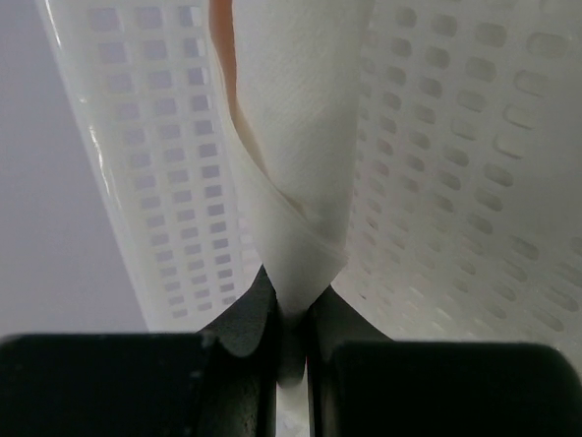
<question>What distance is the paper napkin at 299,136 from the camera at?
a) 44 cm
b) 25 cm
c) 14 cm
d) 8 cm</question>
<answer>d</answer>
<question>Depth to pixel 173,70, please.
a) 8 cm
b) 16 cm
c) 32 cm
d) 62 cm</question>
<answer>b</answer>
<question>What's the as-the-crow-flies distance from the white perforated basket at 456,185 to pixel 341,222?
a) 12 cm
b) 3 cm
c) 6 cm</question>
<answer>c</answer>
